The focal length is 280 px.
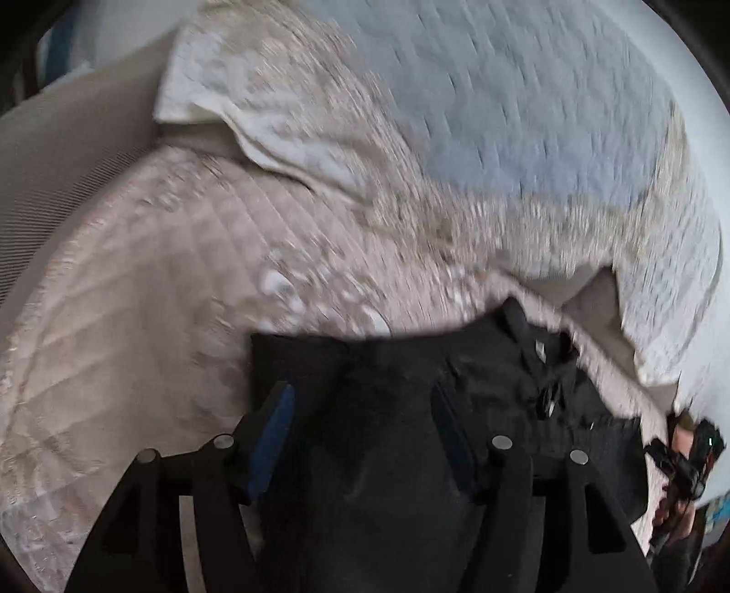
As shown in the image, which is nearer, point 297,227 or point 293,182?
point 297,227

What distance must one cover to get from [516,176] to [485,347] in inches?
7.49

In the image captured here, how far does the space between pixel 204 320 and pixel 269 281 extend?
59mm

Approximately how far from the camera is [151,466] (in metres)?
0.056

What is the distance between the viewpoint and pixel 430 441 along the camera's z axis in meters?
0.163

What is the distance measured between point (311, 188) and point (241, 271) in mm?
136

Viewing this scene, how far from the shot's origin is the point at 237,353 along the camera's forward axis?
0.165 metres

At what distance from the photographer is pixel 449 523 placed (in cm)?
13.4

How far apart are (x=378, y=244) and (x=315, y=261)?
0.081m

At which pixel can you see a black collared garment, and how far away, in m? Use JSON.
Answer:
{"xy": [410, 378], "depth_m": 0.187}

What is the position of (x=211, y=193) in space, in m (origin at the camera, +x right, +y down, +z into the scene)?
(-0.145, -0.114, 0.224)

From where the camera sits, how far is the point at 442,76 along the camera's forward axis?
199 millimetres

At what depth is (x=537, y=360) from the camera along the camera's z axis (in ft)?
0.911

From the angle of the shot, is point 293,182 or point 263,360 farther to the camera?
point 293,182

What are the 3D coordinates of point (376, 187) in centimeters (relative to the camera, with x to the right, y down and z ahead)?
(1.5, -12.8, 26.7)

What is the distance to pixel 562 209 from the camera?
0.262m

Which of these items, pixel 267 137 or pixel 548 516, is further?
pixel 267 137

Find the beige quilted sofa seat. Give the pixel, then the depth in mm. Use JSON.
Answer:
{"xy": [137, 319], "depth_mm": 141}

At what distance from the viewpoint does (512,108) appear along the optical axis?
8.10 inches
